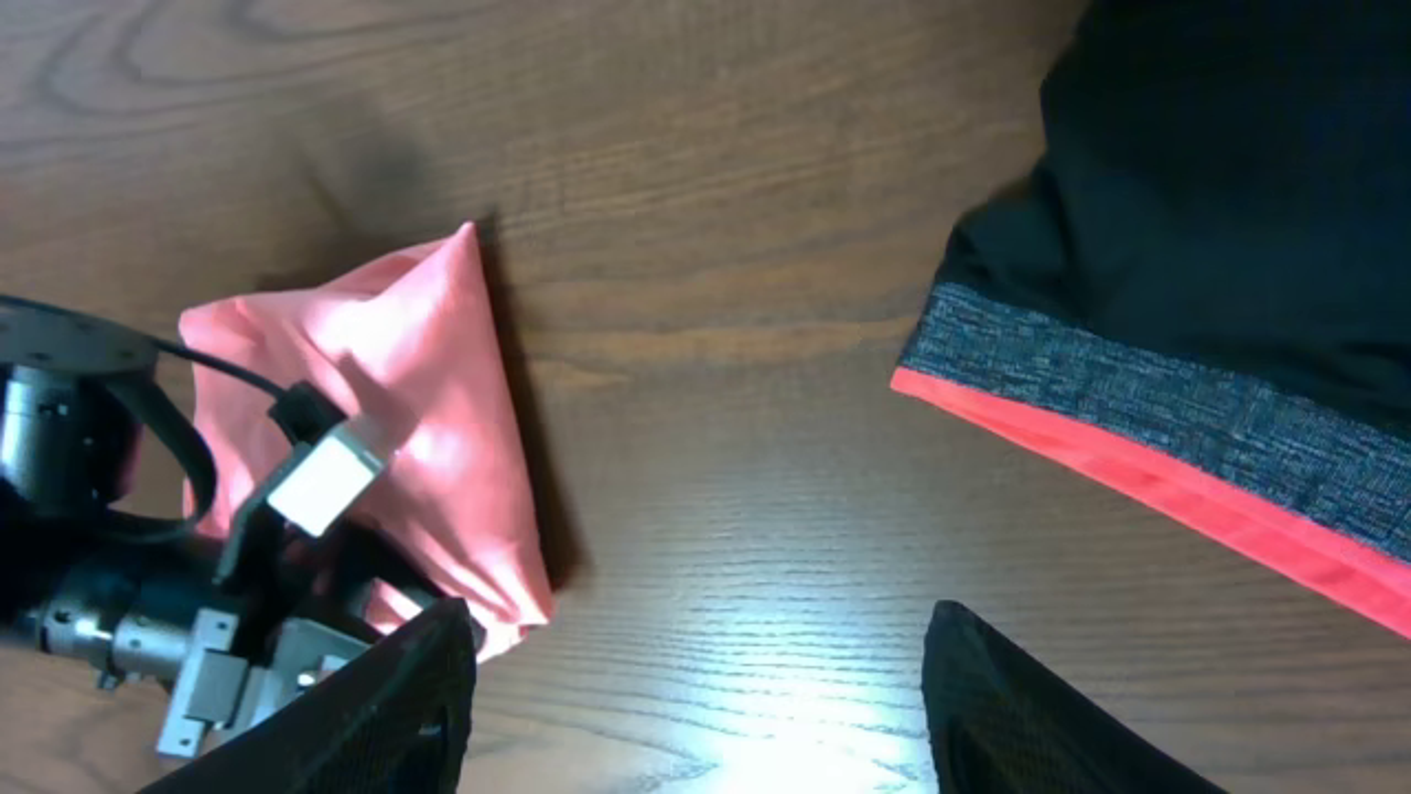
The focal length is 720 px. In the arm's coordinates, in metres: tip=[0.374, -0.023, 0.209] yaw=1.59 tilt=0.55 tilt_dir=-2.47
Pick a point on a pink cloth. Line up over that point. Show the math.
Pink cloth: pixel (384, 334)
Where the gripper would land: (883, 477)
Gap right in the picture: about -0.227 m
Gap up in the picture: about 0.063 m
Picture right, in the arm's axes = (cos(yaw), sin(yaw)) = (cos(1.59), sin(1.59)) = (-0.019, 1.000)
Picture up, in the arm's axes = (-sin(yaw), cos(yaw)) = (-1.000, -0.019)
Move = gap right * picture right + gap up * picture up = -0.227 * (-0.019, 1.000) + 0.063 * (-1.000, -0.019) = (-0.059, -0.228) m
Target = tip + move = (0.374, -0.023) + (-0.059, -0.228) = (0.315, -0.251) m
Distance to move = sqrt((-0.059)^2 + (-0.228)^2) = 0.236 m
Already lined up (within 0.02 m)? 0.236 >= 0.02, so no
